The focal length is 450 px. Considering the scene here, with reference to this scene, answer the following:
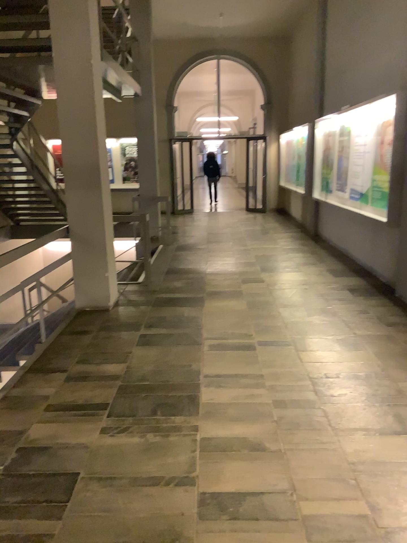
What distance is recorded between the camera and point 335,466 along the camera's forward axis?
2.25 meters

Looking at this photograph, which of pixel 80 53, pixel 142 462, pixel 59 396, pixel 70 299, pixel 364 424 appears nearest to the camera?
pixel 142 462

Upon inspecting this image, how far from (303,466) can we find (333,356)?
1407 millimetres

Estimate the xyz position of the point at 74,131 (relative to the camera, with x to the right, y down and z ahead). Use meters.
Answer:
(-1.26, -1.31, 4.42)

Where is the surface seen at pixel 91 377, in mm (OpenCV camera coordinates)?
(-804, 807, 3256)

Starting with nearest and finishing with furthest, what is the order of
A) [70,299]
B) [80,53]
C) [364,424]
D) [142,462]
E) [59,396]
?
[142,462] < [364,424] < [59,396] < [80,53] < [70,299]

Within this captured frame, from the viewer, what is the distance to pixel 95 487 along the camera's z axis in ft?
7.02

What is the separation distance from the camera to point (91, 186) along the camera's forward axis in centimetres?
450

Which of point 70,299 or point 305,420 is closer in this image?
point 305,420

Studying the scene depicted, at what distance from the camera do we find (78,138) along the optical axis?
4.42m

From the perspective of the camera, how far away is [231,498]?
2059mm

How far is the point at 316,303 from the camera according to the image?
15.8ft

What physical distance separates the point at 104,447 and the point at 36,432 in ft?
1.48

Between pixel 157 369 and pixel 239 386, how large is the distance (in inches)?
26.2

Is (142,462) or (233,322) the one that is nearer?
(142,462)

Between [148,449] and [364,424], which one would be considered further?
[364,424]

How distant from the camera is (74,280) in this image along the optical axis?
15.8 ft

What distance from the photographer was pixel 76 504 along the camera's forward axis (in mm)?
2039

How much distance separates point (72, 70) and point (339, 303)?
3567 millimetres

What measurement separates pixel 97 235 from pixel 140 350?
1452 millimetres

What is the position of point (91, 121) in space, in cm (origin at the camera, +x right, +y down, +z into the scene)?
(-108, -140, 437)

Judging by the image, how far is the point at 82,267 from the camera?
4.72m

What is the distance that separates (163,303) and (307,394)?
2.30 metres
